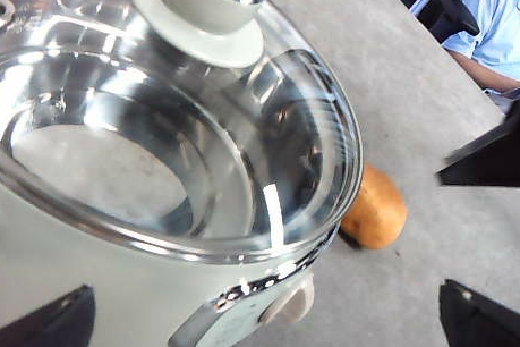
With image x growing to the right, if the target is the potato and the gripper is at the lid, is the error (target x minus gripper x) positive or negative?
Positive.
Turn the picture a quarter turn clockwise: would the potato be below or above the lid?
Below.
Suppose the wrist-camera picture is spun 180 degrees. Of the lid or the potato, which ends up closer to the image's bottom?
The lid.
